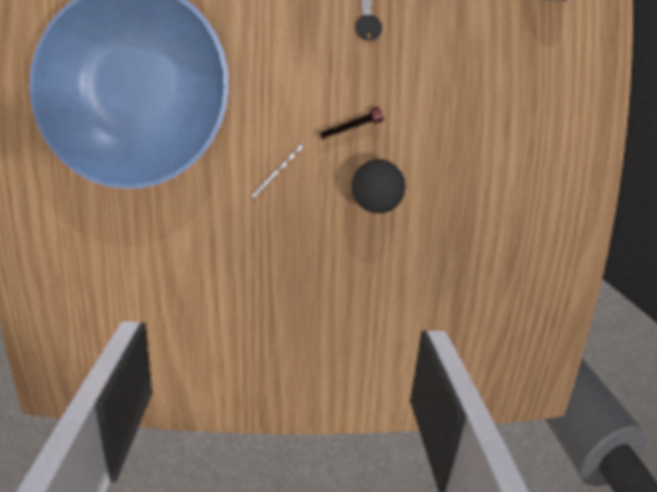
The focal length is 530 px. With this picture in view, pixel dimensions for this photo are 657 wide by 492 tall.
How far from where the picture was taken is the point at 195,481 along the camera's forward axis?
5.115 ft

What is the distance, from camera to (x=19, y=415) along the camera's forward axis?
143.3cm

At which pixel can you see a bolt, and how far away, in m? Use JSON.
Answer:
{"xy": [353, 123], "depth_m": 0.371}

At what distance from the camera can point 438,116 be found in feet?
1.25

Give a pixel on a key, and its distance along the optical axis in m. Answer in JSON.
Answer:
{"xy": [368, 17], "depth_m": 0.350}

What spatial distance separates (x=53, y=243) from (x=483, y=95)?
0.36 metres

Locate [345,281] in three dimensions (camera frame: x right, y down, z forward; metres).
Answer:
(0.014, 0.028, 0.422)

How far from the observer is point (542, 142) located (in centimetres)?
39.7

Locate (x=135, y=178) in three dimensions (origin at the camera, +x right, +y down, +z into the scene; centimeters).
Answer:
(-13.4, -4.6, 34.7)

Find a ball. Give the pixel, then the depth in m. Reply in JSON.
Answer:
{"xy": [377, 186], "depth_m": 0.357}

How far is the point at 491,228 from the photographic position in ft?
1.37

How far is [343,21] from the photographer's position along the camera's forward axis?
35.3cm

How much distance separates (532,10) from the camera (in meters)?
0.36

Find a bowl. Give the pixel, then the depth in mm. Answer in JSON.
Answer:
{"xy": [129, 84], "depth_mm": 350}

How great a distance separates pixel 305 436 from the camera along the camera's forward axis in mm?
1516
